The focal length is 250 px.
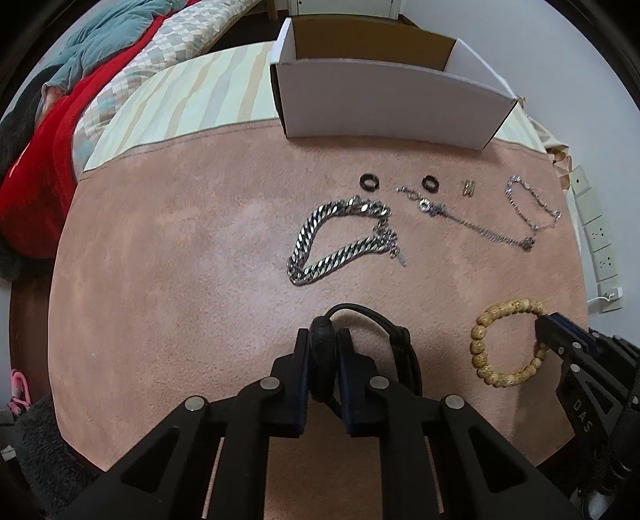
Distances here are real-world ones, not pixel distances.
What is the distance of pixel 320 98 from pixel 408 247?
0.402 feet

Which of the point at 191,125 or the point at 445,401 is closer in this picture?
the point at 445,401

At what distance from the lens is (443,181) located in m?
0.163

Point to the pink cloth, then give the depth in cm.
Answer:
(180, 260), 14.6 cm

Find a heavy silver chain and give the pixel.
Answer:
[340,239]

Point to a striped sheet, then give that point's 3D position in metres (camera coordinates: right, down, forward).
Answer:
(199, 93), at (-0.140, -0.204, 0.199)

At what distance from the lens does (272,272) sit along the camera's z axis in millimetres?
144

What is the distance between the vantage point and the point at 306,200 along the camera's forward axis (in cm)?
15.7

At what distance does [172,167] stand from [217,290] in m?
0.124

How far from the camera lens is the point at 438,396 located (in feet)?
0.403

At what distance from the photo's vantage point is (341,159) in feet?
0.546

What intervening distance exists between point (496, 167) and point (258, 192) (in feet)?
0.689

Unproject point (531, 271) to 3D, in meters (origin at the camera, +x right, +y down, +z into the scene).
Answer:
(0.167, 0.000, 0.143)

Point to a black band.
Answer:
(361,343)

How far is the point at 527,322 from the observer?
0.437 ft

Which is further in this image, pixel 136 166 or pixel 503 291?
pixel 136 166

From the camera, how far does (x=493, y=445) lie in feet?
0.142

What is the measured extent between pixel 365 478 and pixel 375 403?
0.306ft

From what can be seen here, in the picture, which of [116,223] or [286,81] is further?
[116,223]

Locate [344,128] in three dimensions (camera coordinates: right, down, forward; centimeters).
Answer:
(1.7, -11.2, 16.9)

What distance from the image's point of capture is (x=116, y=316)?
13.5cm
